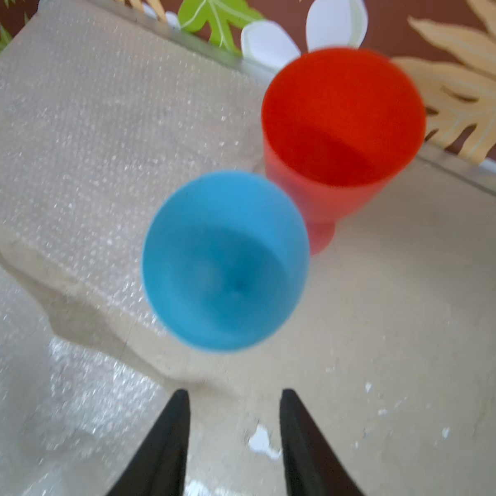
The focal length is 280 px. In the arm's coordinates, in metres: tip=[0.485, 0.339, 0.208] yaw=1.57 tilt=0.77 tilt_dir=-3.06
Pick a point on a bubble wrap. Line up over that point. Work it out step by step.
Bubble wrap: at (100, 114)
Where the gripper would land: (248, 363)
Error right in the picture ≈ -0.190 m
Error up in the picture ≈ 0.281 m
Picture right, in the arm's axes = (cos(yaw), sin(yaw)) = (cos(1.57), sin(1.57)) = (0.001, 1.000)
Picture up, in the arm's axes = (-sin(yaw), cos(yaw)) = (-1.000, 0.001)
Move = error right × picture right + error up × picture up = -0.190 × (0.001, 1.000) + 0.281 × (-1.000, 0.001) = (-0.281, -0.190) m
New position = tip + move = (0.485, 0.339) + (-0.281, -0.190) = (0.204, 0.149) m
Length of the move = √((-0.281)² + (-0.190)²) = 0.339 m
Lined up already (within 0.02 m)? 0.339 ≥ 0.02, so no
